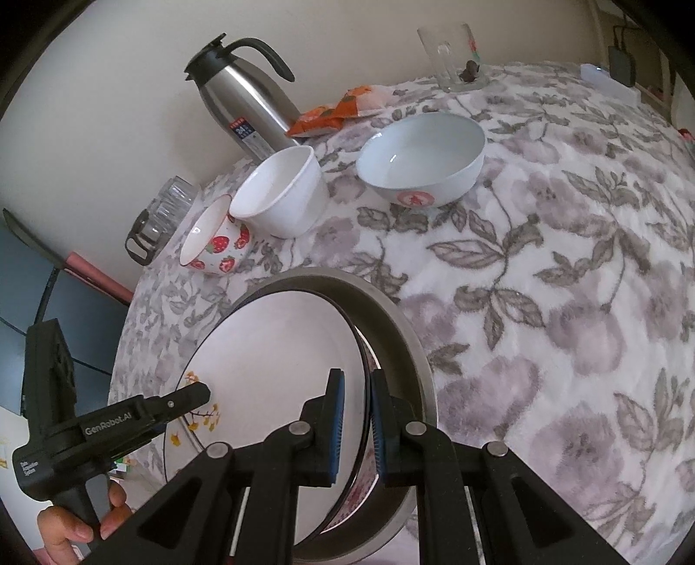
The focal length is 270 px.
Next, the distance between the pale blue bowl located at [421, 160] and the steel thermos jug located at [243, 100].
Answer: around 0.331 m
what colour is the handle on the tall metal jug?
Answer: Black
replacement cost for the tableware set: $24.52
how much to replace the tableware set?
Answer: $24.52
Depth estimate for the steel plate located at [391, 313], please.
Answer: around 0.160 m
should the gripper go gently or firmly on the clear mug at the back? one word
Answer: Gently
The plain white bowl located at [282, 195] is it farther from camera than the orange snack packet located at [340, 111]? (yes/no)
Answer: no
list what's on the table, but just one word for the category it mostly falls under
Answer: Kitchenware
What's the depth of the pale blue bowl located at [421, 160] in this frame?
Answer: around 0.219 m
